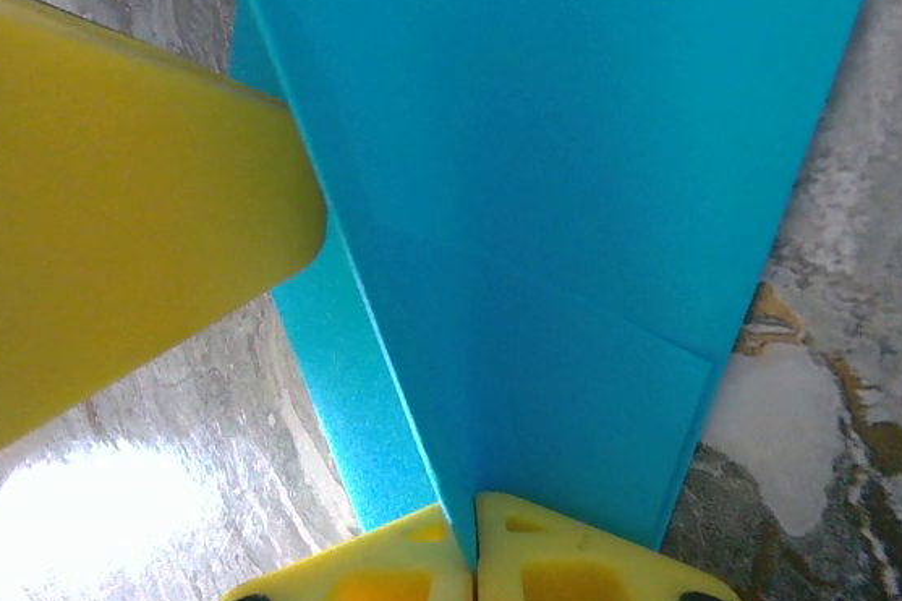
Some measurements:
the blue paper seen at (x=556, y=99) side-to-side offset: Right: 9 mm
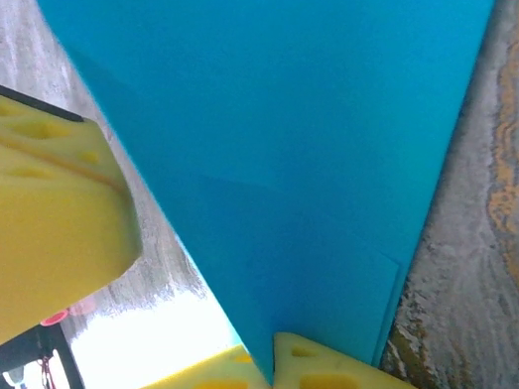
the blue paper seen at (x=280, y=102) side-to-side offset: Right: 1 mm
